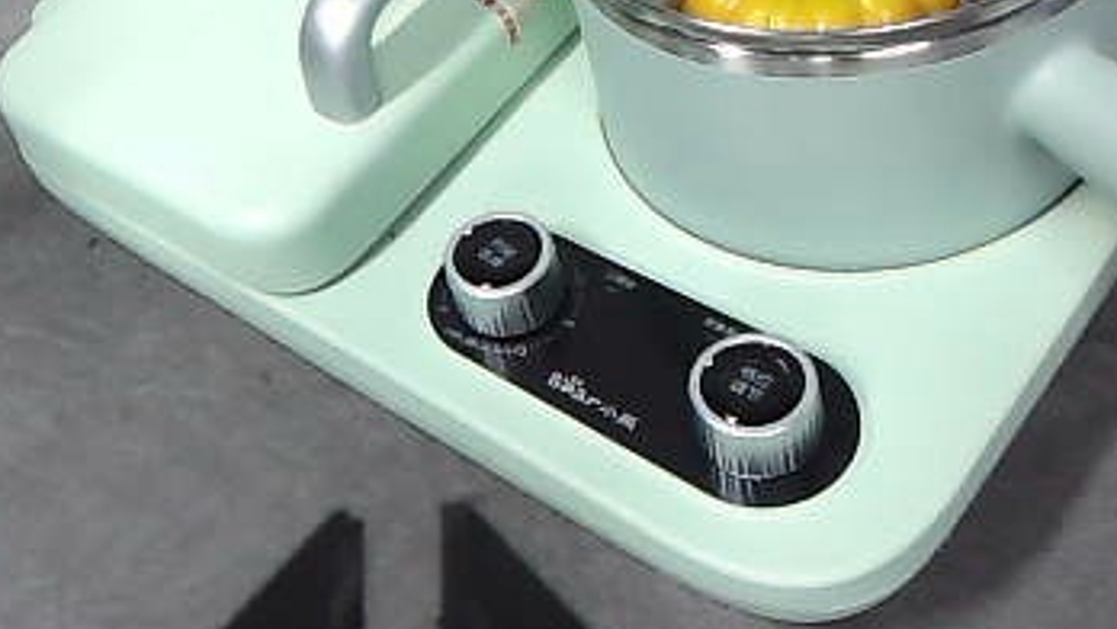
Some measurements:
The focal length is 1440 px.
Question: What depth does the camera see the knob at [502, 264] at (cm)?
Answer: 41.8

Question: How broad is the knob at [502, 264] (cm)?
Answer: 3.1

